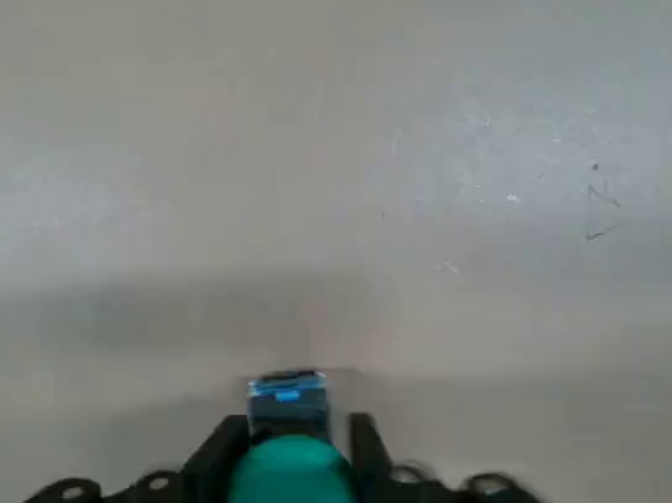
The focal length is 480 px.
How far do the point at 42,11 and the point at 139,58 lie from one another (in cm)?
4.7

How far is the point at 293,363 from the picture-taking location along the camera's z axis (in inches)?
8.03

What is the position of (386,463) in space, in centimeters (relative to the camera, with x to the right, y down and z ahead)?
(1.2, 5.2, 11.6)

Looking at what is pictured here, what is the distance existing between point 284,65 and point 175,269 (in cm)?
9.8

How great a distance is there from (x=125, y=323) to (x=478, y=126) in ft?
0.567

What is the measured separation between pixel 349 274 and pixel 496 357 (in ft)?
0.237

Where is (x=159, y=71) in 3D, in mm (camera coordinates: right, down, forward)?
(-75, -77, 202)

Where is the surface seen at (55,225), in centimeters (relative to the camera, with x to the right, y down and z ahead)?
(-12.3, -1.1, 20.5)

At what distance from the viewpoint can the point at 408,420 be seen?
0.667ft

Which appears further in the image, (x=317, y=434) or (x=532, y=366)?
(x=532, y=366)

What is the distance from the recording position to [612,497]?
0.202 metres

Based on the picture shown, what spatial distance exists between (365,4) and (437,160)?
2.81 inches

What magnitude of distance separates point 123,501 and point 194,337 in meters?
0.104

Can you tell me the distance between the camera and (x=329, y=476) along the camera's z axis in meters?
0.124

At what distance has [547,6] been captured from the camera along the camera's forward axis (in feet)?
0.649

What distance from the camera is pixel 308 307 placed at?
20.3 centimetres

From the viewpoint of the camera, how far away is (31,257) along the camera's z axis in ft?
0.674

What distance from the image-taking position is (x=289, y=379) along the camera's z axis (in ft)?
0.633

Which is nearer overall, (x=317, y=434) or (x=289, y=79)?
(x=317, y=434)

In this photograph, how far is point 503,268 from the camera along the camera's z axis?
201 millimetres
